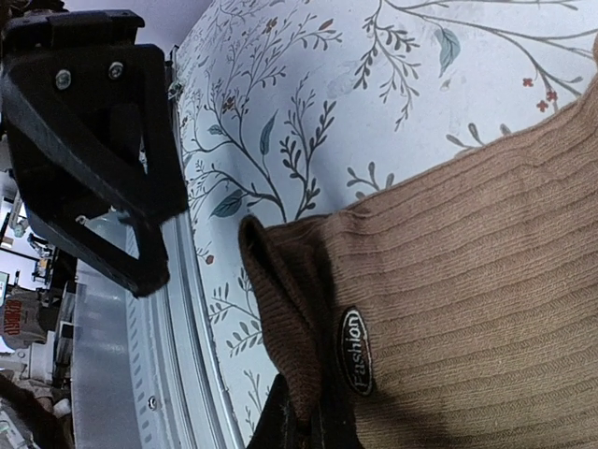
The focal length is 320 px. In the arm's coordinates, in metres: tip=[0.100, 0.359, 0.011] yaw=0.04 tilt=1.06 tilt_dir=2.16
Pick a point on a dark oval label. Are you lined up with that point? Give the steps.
Dark oval label: at (353, 343)
Going straight down, the gripper lands at: (322, 383)
Error right in the picture ≈ 0.017 m
Error up in the picture ≈ 0.013 m
Picture right, in the arm's axes = (cos(yaw), sin(yaw)) = (cos(0.04), sin(0.04)) = (0.999, 0.040)
Picture up, in the arm's axes = (-sin(yaw), cos(yaw)) = (-0.040, 0.999)
Move = error right × picture right + error up × picture up = 0.017 × (0.999, 0.040) + 0.013 × (-0.040, 0.999) = (0.016, 0.014) m
Goal = tip + move = (0.100, 0.359) + (0.016, 0.014) = (0.116, 0.373) m
Distance to move = √(0.016² + 0.014²) = 0.021 m
Lined up (within 0.02 m)? 0.021 ≥ 0.02, so no
